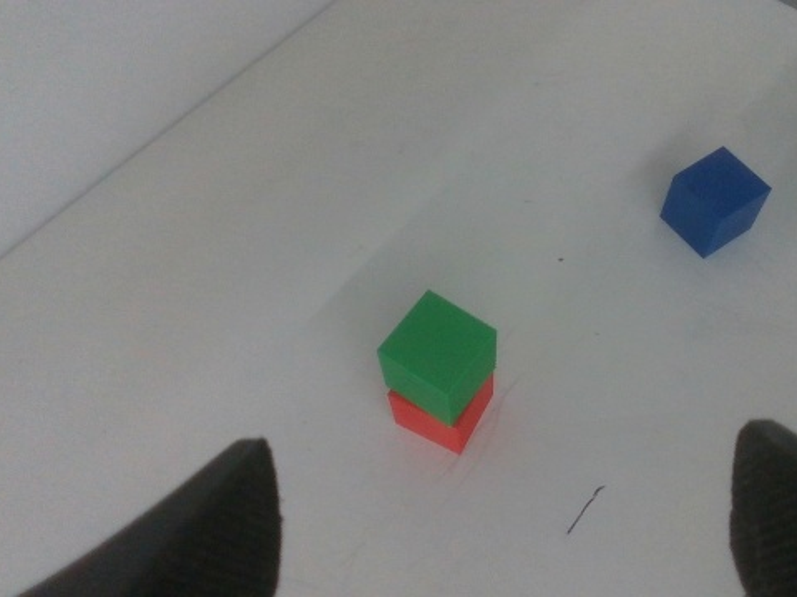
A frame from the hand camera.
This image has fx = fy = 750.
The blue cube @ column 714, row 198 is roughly 69 millimetres across.
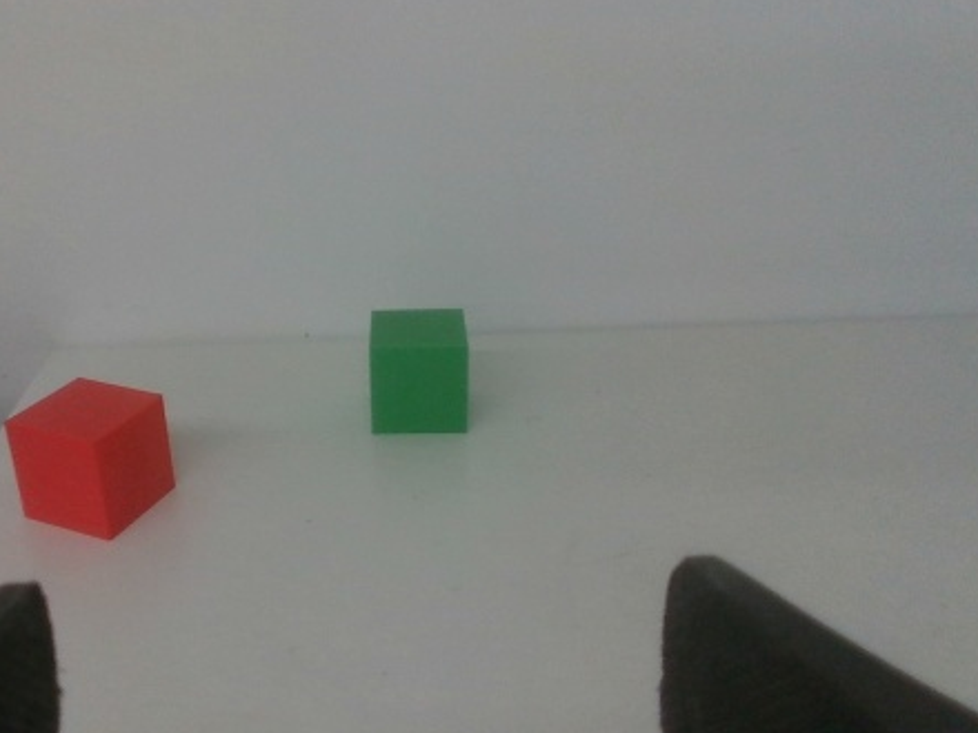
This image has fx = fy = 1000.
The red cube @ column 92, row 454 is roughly 72 millimetres across.
